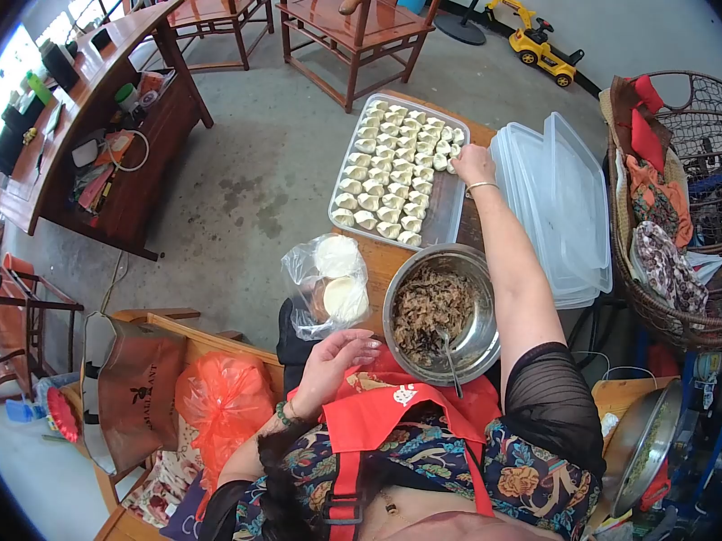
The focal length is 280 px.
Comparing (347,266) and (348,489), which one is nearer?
(348,489)

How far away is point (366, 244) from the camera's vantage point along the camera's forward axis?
54.3 cm

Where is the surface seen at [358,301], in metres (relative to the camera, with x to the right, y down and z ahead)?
(-0.004, 0.051, 0.453)

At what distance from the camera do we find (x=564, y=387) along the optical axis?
19.5cm

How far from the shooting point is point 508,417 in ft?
0.751

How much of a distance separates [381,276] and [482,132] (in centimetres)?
47.7

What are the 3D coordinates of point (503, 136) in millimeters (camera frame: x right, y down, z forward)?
(317, -301, 510)

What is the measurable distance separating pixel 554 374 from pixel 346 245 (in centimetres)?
37.8

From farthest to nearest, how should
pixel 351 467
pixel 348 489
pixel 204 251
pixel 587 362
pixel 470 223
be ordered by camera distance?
1. pixel 587 362
2. pixel 204 251
3. pixel 470 223
4. pixel 351 467
5. pixel 348 489

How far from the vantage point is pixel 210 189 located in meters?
1.072

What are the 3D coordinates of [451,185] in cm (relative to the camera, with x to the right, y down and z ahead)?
(20.3, -19.2, 58.1)

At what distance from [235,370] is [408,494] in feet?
1.575

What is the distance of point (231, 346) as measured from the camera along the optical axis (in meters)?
0.629

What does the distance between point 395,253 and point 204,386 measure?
0.482 m

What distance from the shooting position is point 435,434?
0.264 m

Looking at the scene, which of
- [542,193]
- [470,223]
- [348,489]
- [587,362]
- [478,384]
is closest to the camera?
[348,489]

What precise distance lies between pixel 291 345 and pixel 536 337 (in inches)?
18.17

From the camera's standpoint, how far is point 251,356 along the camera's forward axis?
605mm

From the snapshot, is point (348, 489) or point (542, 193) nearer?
point (348, 489)

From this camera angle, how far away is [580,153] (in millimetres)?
553

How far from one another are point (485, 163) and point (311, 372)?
0.473 m

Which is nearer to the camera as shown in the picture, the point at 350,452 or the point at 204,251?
the point at 350,452

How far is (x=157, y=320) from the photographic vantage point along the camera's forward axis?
606 millimetres
